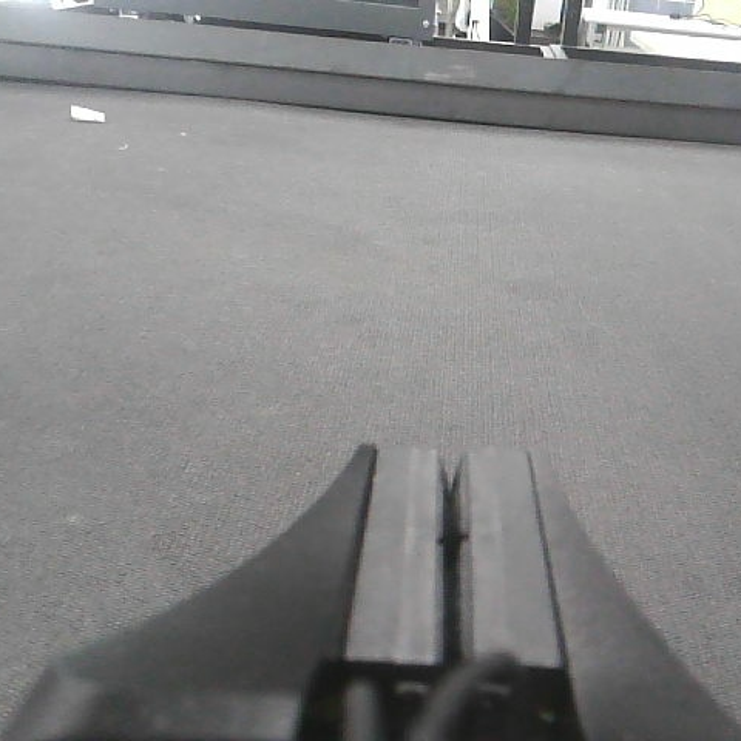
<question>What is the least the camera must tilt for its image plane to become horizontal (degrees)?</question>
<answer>59</answer>
